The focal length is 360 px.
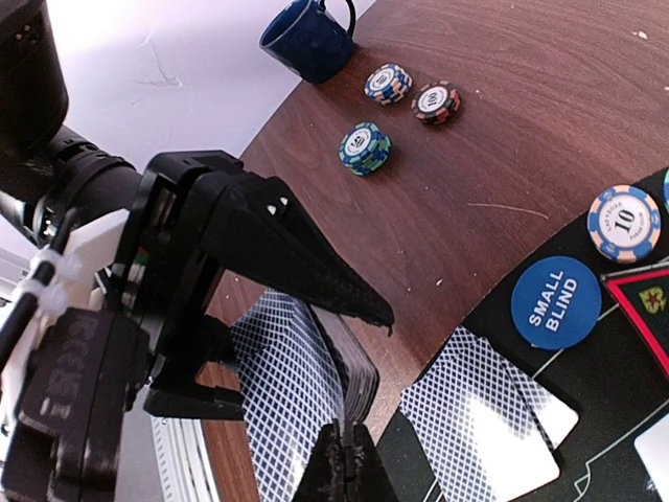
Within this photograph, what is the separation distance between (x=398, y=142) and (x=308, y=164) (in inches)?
4.38

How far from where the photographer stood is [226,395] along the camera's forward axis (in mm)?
138

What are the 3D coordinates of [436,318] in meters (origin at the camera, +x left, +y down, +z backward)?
(-0.058, 0.042, -0.206)

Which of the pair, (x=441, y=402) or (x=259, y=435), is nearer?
(x=259, y=435)

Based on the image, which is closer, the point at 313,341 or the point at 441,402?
the point at 313,341

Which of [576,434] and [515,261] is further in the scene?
[515,261]

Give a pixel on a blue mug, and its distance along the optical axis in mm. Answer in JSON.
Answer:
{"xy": [308, 36], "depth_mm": 347}

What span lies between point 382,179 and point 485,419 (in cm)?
19.3

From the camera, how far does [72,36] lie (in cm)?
33.2

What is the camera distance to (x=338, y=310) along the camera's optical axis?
12.6 cm

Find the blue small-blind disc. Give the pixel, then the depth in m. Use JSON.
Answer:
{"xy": [554, 299], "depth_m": 0.156}

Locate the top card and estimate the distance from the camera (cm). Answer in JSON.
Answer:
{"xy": [287, 382], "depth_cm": 12.0}

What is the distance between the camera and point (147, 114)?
45.8 cm

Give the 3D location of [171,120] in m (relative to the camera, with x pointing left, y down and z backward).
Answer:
(0.256, -0.194, -0.477)

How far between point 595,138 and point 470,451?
0.19 m

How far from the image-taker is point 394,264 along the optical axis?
9.53 inches

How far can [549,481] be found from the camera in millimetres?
122

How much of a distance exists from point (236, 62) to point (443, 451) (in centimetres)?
52.0

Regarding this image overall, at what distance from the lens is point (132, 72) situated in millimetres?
410

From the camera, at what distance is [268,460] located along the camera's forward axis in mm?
107
